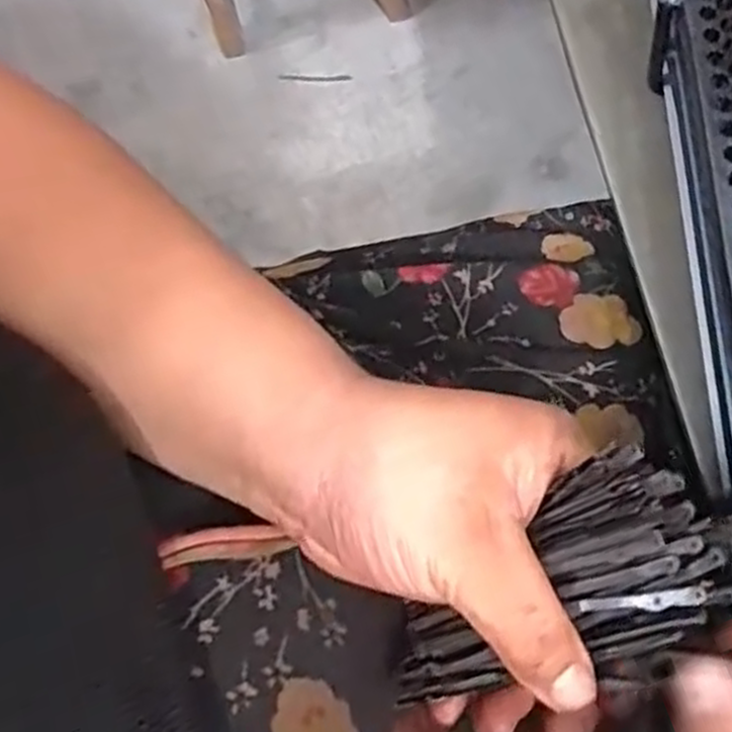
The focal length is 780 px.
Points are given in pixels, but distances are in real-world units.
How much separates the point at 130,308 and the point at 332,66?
82.6 centimetres

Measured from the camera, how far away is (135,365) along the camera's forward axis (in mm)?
277

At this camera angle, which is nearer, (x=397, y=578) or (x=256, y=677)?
(x=397, y=578)

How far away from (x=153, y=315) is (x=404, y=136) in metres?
0.753

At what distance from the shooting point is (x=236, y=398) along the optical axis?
0.262m

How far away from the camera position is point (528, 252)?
431 mm

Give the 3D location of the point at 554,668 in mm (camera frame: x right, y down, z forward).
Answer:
(55, 82, 228)

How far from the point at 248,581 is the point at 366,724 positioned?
59 millimetres

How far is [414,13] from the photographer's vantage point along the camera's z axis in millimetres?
1029

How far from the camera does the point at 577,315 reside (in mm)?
405

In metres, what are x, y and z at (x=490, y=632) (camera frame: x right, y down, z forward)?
(0.037, 0.070, 0.225)

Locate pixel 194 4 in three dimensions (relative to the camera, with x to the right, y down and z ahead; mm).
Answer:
(-223, -496, 1076)

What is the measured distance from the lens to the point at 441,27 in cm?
100.5

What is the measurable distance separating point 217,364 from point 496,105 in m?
0.775

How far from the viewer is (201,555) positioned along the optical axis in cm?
28.4

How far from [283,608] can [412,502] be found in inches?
3.11

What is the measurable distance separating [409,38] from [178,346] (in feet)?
2.829

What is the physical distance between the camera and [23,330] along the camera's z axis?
288 mm

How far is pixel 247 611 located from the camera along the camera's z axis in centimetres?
28.8
